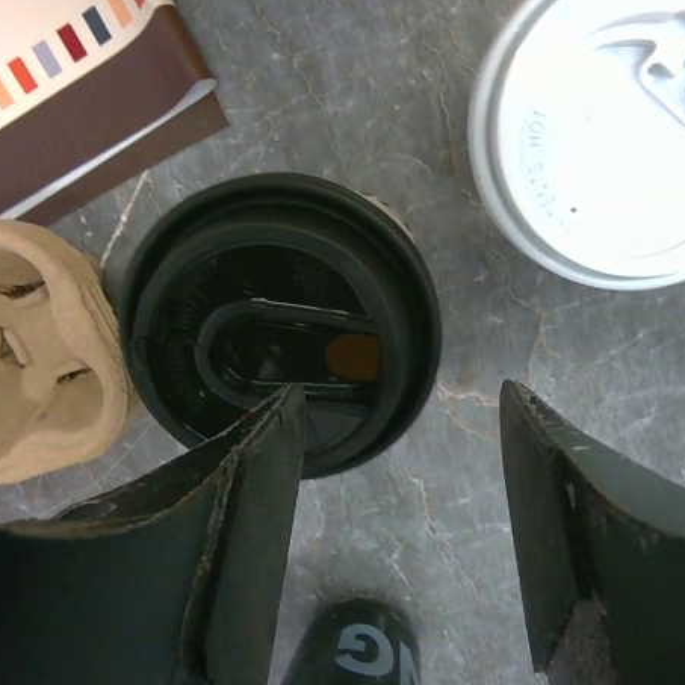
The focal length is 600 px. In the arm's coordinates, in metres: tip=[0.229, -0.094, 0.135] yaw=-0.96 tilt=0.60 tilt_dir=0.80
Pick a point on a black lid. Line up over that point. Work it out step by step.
Black lid: at (274, 280)
Going straight down, the gripper lands at: (406, 388)
Error right in the image ≈ -0.032 m
Error up in the image ≈ 0.029 m
Image right, in the arm's axes = (cos(yaw), sin(yaw)) = (cos(-0.96), sin(-0.96)) = (0.574, -0.819)
Image up, in the arm's axes = (-sin(yaw), cos(yaw)) = (0.819, 0.574)
Move = error right · image right + error up · image up = -0.032 · (0.574, -0.819) + 0.029 · (0.819, 0.574) = (0.005, 0.043) m
Goal = tip + move = (0.229, -0.094) + (0.005, 0.043) = (0.234, -0.051) m
Length of the move = √(0.005² + 0.043²) = 0.043 m
Lined up before the move (within 0.02 m)? 0.043 ≥ 0.02, so no
